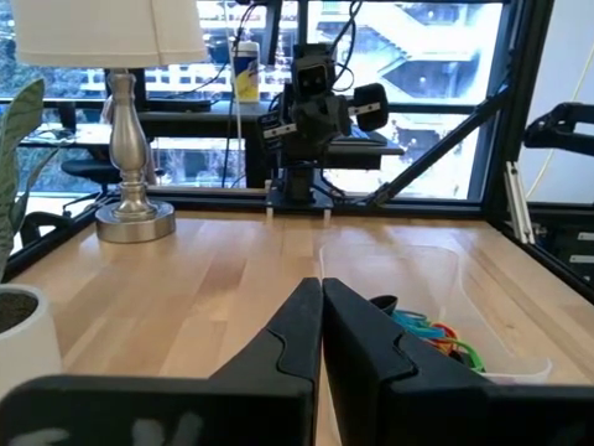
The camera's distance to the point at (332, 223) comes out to 28.4 in.
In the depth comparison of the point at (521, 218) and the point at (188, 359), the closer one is the point at (188, 359).
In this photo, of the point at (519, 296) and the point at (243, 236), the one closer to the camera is the point at (519, 296).
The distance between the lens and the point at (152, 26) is 19.9 in.
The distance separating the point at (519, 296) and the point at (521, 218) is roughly 9.2 in.
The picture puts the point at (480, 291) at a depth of 20.0 in.
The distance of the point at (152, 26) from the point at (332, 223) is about 16.4 in.
